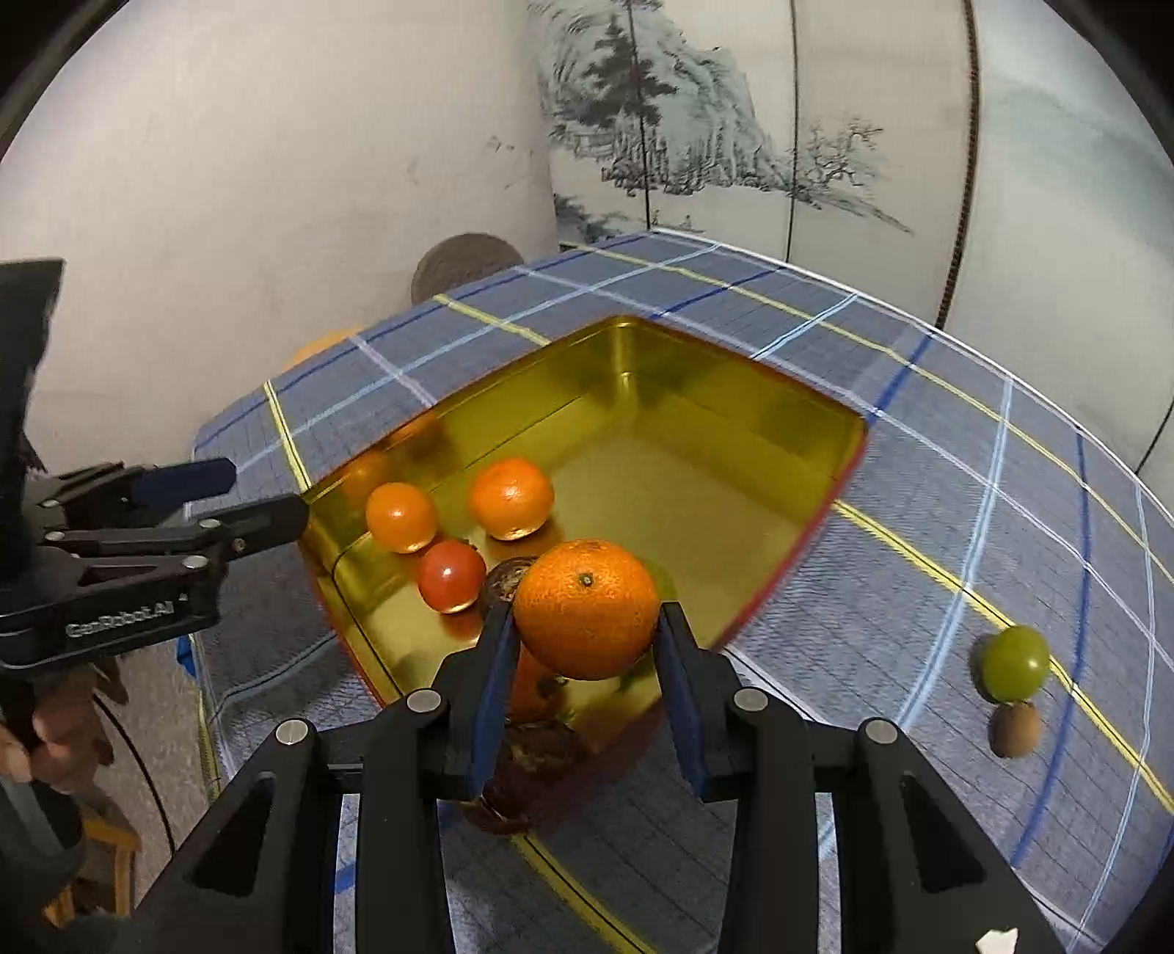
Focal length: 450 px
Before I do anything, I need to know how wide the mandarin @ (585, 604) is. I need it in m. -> 0.036 metres
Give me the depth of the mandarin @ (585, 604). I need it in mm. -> 107 millimetres
